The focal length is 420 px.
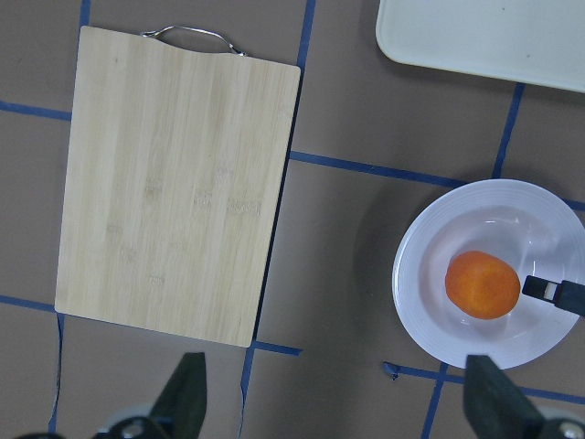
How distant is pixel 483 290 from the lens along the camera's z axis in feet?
1.447

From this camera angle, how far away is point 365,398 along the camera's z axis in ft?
1.772

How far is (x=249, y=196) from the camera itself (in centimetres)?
48.8

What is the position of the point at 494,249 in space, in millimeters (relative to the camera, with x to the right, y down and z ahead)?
(233, 36, 497)

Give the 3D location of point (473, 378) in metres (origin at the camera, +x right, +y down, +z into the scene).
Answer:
(0.059, 0.053, 0.140)

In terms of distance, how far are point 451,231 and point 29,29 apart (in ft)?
1.722

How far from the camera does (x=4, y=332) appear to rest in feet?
1.761

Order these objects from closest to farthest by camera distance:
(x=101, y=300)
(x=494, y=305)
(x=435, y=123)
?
(x=494, y=305) → (x=435, y=123) → (x=101, y=300)

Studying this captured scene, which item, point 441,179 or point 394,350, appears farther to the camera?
point 394,350

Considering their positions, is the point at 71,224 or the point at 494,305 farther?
the point at 71,224

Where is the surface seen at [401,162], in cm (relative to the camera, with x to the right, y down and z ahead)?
(12.1, -6.5, 48.5)

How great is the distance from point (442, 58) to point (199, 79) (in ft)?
0.879

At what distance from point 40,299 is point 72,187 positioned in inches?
6.06

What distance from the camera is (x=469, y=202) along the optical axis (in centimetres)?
46.3

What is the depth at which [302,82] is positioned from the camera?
47.1cm

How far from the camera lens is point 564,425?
0.348 feet

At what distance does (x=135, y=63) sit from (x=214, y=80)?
89mm

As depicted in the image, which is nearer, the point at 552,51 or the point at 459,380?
the point at 552,51

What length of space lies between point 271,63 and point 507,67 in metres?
0.259

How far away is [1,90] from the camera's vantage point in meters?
0.482

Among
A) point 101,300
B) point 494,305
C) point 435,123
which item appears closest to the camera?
point 494,305

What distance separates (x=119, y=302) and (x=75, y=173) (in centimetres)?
16.2

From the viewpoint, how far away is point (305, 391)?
1.772 ft
